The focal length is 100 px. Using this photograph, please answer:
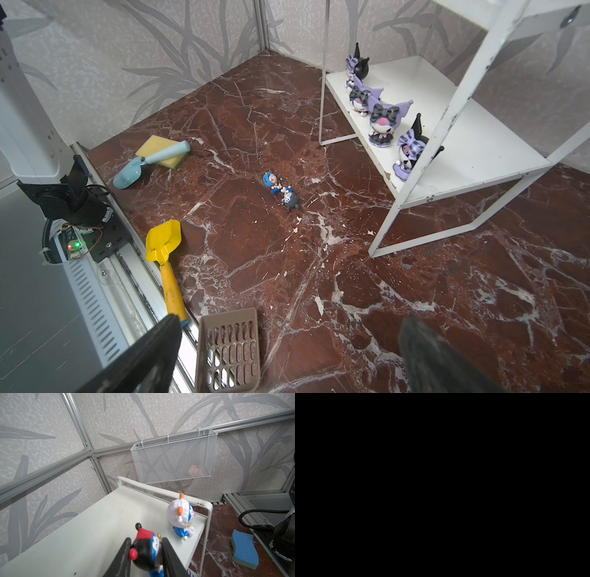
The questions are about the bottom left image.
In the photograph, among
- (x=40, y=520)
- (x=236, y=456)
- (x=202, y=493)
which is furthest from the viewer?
(x=202, y=493)

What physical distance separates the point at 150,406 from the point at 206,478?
45.9 centimetres

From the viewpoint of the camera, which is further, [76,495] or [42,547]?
[76,495]

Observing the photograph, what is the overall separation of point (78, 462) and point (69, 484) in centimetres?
11.4

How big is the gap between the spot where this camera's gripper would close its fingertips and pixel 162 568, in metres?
0.02

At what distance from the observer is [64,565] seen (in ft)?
0.41

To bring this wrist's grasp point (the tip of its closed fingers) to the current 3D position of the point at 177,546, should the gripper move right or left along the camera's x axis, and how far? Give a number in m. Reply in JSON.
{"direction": "right", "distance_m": 0.036}

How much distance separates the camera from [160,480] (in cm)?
51.7

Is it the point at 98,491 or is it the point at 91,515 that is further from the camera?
the point at 98,491

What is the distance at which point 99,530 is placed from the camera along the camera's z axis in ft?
0.52

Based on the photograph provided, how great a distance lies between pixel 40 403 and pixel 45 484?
27.8 cm

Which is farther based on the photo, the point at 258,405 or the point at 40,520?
the point at 258,405

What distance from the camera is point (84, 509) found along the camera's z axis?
0.54 metres

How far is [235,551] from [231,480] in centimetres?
36.9

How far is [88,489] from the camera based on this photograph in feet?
1.85

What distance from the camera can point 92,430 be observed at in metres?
0.55

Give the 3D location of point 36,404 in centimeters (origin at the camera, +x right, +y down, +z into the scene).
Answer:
(-39.2, -26.7, 36.5)

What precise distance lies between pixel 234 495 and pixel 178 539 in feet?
2.23

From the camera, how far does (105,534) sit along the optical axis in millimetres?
151

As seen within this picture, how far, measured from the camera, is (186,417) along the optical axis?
0.46 metres

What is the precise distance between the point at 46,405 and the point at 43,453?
18.0cm

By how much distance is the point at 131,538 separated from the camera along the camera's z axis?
139 millimetres

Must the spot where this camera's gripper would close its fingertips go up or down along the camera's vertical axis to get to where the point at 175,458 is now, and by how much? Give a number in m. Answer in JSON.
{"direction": "up", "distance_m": 0.166}

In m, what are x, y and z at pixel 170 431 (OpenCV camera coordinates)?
(0.115, -0.240, 0.499)

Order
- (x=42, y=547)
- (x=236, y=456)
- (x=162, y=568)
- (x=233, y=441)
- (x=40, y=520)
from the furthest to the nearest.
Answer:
(x=236, y=456)
(x=233, y=441)
(x=40, y=520)
(x=42, y=547)
(x=162, y=568)

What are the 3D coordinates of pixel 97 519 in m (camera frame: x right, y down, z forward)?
(-0.086, 0.057, 0.180)

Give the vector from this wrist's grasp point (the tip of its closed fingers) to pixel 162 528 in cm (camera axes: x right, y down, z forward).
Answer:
(2.3, 0.5, 4.7)
